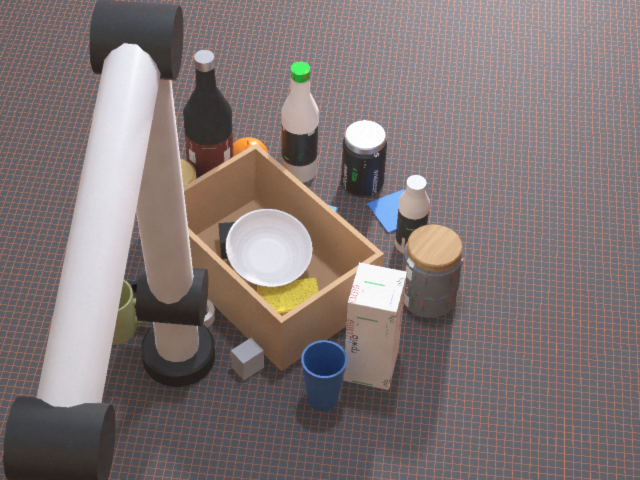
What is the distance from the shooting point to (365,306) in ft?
6.254

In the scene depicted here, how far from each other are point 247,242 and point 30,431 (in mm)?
889

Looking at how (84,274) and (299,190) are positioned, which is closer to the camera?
(84,274)

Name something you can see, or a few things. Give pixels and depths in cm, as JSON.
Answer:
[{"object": "bottle", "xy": [300, 126], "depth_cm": 221.0}, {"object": "block", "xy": [247, 358], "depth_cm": 202.4}]

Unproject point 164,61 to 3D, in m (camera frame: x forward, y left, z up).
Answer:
(1.501, 0.169, 0.194)

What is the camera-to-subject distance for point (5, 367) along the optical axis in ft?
6.750

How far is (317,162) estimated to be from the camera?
92.25 inches

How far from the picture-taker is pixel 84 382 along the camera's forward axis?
4.379 ft

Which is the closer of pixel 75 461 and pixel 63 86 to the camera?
pixel 75 461

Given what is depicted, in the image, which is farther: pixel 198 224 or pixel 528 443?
pixel 198 224

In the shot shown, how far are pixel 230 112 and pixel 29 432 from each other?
3.083ft

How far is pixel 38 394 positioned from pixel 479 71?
1366 mm

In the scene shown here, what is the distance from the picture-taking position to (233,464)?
1957mm

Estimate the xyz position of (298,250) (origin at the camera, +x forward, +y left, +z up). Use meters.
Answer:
(2.152, 0.034, -0.016)

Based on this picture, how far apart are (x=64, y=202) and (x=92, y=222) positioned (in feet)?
2.925

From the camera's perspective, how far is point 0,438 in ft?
6.488

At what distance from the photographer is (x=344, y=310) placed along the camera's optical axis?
6.836 ft

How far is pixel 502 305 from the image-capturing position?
7.060 ft
